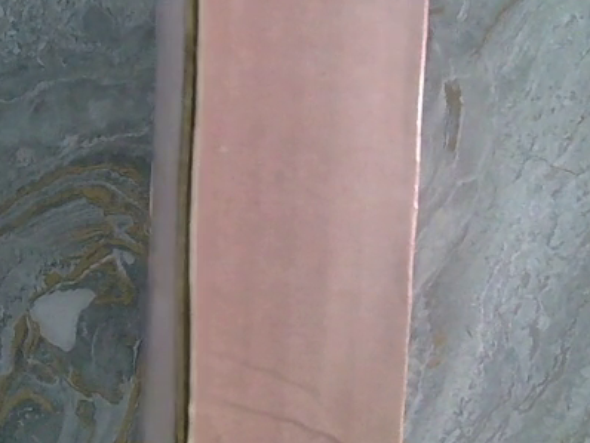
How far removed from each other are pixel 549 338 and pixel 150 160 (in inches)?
5.94

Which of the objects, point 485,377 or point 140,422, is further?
point 485,377

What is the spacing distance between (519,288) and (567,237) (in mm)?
25

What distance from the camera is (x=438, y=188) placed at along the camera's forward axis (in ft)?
0.68

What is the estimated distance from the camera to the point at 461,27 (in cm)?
20.9

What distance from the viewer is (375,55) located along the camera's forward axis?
0.07 meters

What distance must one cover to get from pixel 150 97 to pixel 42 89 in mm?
36

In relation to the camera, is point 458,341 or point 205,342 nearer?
point 205,342

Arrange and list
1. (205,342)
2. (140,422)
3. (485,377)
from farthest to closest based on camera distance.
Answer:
(485,377)
(140,422)
(205,342)

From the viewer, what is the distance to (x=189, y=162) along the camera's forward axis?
0.203 feet

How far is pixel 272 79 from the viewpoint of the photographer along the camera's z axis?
0.06 metres

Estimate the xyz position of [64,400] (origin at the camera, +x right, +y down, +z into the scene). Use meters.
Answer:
(-0.077, 0.060, 0.184)

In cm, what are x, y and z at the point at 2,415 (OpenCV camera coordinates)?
(-9.7, 6.4, 18.1)

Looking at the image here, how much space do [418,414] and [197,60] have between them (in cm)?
17.1

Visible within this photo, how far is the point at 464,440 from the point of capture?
203 millimetres

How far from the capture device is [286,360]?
64 millimetres

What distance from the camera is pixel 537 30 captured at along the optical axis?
213mm

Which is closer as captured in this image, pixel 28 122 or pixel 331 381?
pixel 331 381

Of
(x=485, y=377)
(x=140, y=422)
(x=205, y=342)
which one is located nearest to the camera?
(x=205, y=342)

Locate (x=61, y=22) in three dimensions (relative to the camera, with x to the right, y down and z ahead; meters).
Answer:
(-0.077, -0.066, 0.190)

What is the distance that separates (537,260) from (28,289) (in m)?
0.17

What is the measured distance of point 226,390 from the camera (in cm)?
6.2

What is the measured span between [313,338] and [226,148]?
0.075 feet
